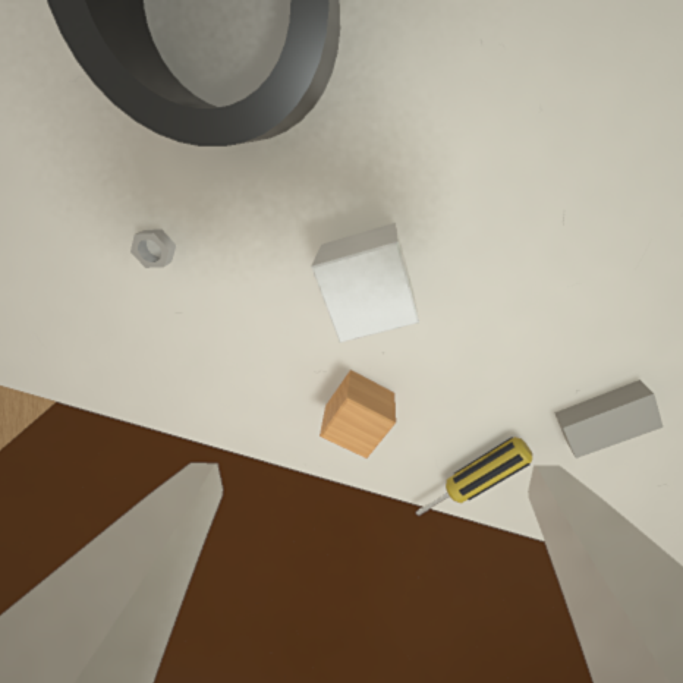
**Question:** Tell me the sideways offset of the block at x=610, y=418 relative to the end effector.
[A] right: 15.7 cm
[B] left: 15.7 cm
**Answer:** [A]

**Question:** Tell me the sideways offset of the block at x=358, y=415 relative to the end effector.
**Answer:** Left: 1.1 cm.

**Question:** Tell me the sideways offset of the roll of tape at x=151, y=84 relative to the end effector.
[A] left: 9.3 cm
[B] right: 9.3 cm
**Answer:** [A]

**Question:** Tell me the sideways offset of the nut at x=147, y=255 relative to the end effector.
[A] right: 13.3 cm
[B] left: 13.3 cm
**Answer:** [B]

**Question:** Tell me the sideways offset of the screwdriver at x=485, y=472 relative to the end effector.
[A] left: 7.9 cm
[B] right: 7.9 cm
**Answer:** [B]

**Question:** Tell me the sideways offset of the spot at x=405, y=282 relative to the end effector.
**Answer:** Right: 1.4 cm.

